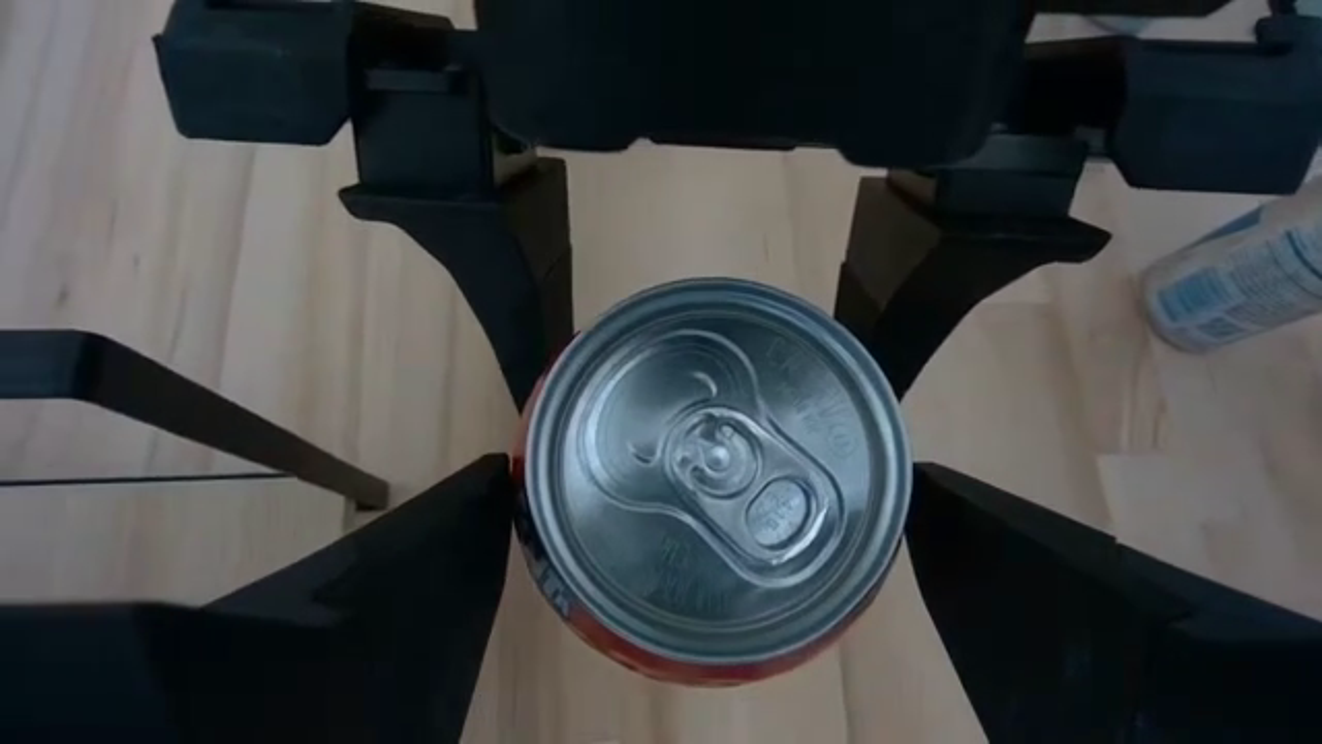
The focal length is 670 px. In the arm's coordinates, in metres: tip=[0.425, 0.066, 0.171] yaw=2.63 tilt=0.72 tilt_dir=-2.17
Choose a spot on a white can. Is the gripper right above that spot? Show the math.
White can: at (1232, 288)
Going straight down, the gripper lands at: (727, 494)
Error right in the image ≈ 0.259 m
Error up in the image ≈ 0.126 m
Image right, in the arm's axes = (cos(yaw), sin(yaw)) = (cos(2.63), sin(2.63)) = (-0.872, 0.490)
Image up, in the arm's axes = (-sin(yaw), cos(yaw)) = (-0.490, -0.872)
Move = error right · image right + error up · image up = 0.259 · (-0.872, 0.490) + 0.126 · (-0.490, -0.872) = (-0.288, 0.017) m
Goal = tip + move = (0.425, 0.066) + (-0.288, 0.017) = (0.137, 0.083) m
Length of the move = √((-0.288)² + 0.017²) = 0.289 m
Lined up (within 0.02 m)? 0.289 ≥ 0.02, so no
